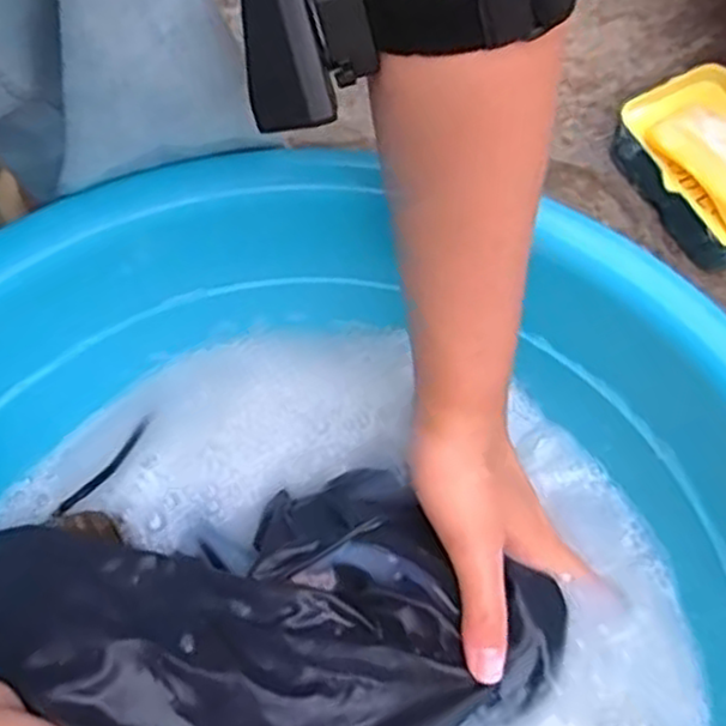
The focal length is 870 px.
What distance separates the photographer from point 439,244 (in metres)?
0.334

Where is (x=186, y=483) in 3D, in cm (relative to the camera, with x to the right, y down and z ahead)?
(-9.1, 6.2, 44.9)

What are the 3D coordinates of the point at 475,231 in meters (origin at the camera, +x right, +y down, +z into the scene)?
(0.041, -0.048, 0.317)

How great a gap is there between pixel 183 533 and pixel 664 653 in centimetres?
24.0

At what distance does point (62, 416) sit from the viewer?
17.83 inches

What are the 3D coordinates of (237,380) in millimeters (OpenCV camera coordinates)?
(-68, 9, 470)

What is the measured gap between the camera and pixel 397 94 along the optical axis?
11.83 inches

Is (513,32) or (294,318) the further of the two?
(294,318)

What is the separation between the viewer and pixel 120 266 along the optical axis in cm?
42.3

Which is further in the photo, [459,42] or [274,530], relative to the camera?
[274,530]

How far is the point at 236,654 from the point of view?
0.387 m

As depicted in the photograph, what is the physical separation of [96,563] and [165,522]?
40 millimetres

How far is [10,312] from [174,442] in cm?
10.7

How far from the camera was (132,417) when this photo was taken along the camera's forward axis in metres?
0.472

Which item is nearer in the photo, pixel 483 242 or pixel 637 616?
pixel 483 242

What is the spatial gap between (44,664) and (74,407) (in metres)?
0.135

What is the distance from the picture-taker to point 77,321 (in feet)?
1.394

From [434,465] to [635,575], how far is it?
0.127m

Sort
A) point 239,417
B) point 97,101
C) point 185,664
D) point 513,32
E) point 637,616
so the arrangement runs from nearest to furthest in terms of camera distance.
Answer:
point 513,32, point 97,101, point 185,664, point 637,616, point 239,417

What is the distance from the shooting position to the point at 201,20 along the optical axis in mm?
320

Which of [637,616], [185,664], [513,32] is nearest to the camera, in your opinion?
[513,32]

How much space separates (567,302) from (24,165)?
297 millimetres

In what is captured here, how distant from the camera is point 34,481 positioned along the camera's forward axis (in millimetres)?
455
